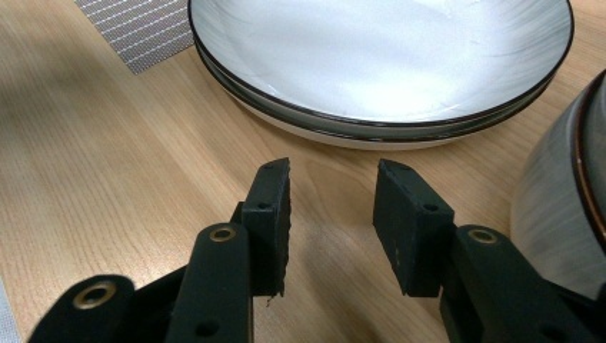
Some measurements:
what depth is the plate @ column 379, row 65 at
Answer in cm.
The plate @ column 379, row 65 sits about 16.7 cm away.
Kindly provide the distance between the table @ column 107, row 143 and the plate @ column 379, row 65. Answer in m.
About 0.146 m apart.
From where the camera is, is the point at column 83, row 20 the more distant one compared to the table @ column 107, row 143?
Yes
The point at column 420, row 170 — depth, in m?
Looks like 0.142 m.
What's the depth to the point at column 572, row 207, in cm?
I'd estimate 6.7 cm.
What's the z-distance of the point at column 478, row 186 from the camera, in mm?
It's 137 mm away.
